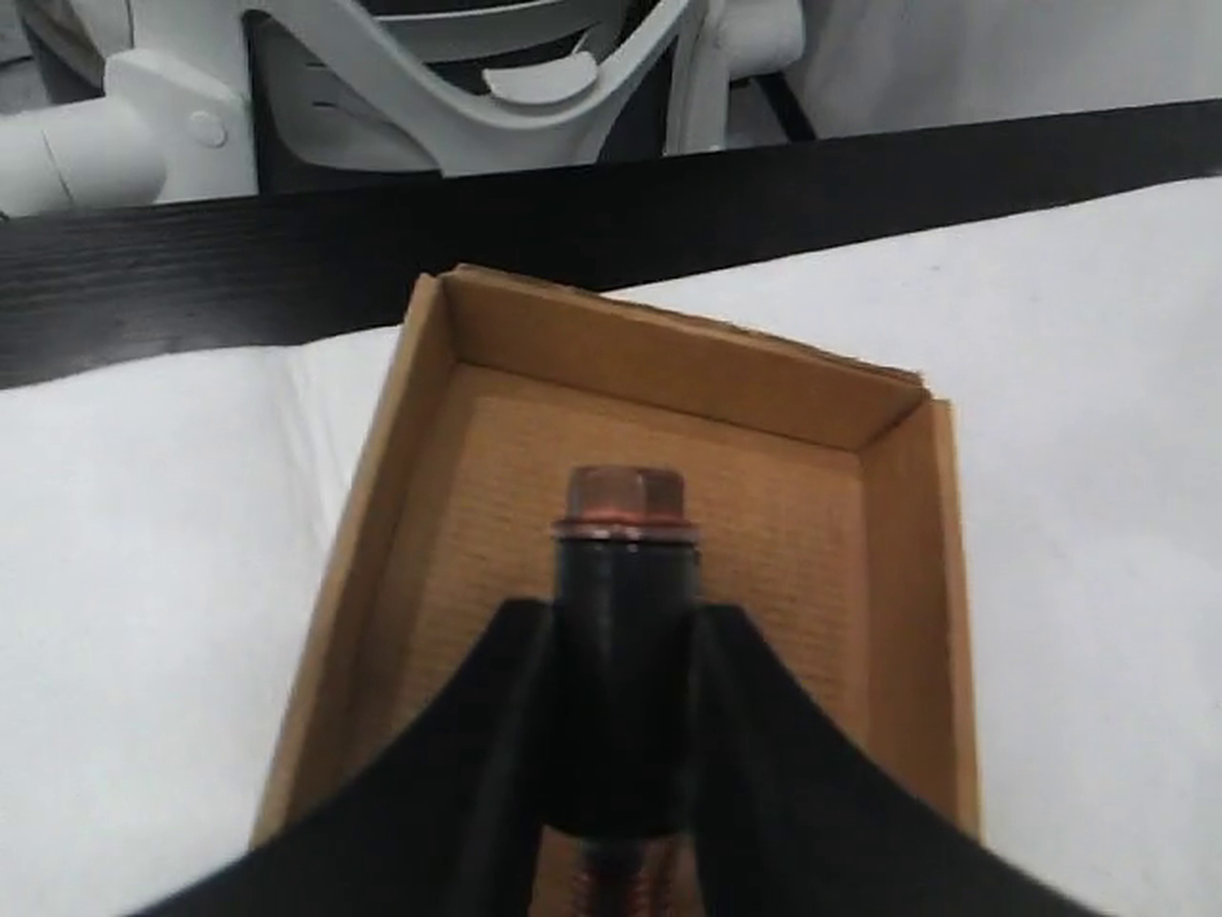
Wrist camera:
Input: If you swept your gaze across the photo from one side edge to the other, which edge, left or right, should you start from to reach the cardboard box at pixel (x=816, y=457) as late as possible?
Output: left
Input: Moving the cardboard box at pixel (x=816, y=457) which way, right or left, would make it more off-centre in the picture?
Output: right
